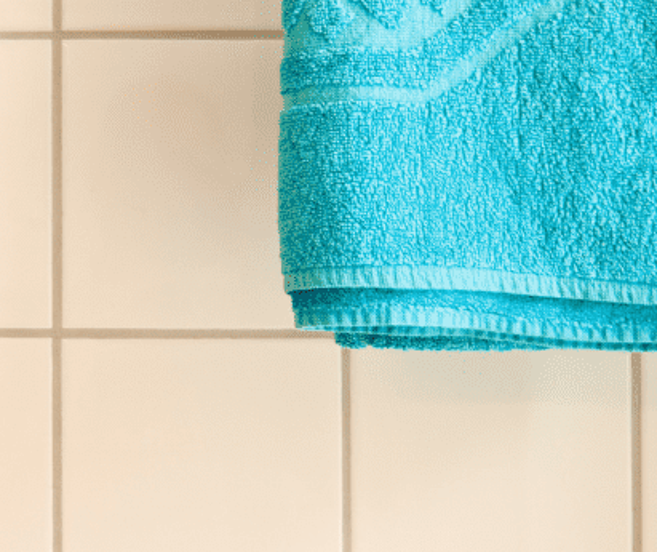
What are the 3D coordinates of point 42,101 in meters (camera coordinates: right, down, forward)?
(-0.20, -0.12, 0.75)

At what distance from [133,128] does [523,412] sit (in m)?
0.33

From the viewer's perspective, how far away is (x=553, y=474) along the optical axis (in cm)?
77

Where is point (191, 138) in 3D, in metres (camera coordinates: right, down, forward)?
(-0.09, -0.09, 0.75)

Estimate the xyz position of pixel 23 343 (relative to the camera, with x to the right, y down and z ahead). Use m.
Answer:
(-0.21, 0.05, 0.76)

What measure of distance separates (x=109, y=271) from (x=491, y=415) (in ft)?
0.92

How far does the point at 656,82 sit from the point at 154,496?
16.7 inches

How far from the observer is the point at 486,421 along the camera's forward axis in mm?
769

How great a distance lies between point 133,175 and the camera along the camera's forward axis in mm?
754

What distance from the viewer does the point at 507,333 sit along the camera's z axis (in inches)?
24.6

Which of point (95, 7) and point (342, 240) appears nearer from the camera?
point (342, 240)

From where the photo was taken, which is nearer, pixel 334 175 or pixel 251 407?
pixel 334 175

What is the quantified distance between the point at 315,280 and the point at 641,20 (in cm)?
24

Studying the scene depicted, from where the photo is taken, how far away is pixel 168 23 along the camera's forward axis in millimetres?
747

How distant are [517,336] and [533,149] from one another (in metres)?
0.11

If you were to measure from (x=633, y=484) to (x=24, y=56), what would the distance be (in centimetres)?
51

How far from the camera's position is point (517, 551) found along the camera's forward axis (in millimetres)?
772

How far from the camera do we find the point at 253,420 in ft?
2.50

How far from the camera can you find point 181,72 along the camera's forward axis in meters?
0.75

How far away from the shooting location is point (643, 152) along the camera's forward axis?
619mm

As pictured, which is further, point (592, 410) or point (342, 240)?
point (592, 410)
